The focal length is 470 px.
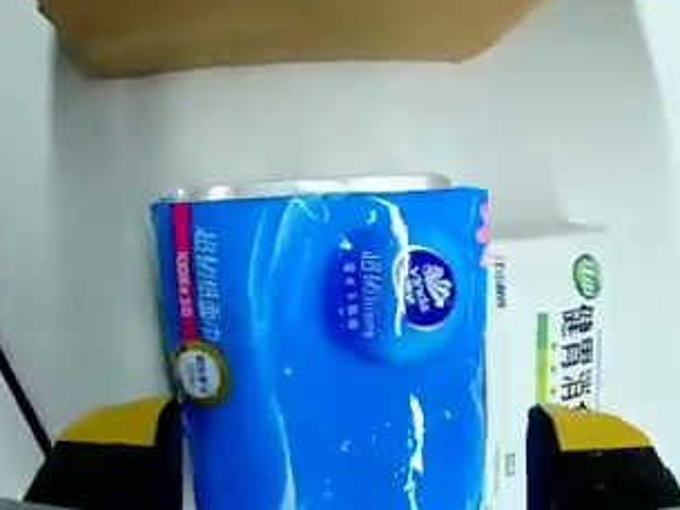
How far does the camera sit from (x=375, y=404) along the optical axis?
126mm

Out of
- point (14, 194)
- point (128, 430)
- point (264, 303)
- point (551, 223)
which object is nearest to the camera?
point (128, 430)

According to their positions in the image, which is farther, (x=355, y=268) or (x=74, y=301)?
(x=74, y=301)

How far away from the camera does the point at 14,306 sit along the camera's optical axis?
0.166m

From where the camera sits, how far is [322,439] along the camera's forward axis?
0.125m

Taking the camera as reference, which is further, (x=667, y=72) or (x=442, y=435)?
(x=667, y=72)

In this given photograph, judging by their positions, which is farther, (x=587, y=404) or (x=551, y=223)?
(x=551, y=223)

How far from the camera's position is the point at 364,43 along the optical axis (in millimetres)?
162

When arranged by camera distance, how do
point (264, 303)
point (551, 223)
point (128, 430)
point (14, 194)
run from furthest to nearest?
point (551, 223) > point (14, 194) > point (264, 303) > point (128, 430)

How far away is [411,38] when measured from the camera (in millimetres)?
158

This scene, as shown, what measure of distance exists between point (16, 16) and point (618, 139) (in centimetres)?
30.4

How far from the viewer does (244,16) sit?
0.128m

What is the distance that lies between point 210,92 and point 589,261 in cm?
17.1

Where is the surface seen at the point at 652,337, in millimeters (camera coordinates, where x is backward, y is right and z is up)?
(-215, 171, -51)

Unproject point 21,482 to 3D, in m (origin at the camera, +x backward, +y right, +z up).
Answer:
(-0.168, -0.151, -0.116)

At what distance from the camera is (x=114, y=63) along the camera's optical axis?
5.80 inches

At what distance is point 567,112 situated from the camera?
20.0cm

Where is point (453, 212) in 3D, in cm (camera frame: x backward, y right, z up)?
(-12.7, 3.2, 1.1)

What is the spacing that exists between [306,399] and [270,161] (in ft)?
0.318

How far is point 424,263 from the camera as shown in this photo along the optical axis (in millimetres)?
126

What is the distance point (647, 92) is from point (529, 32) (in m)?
0.083

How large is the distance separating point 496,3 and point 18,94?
0.196 metres

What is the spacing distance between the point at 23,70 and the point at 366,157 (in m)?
0.159
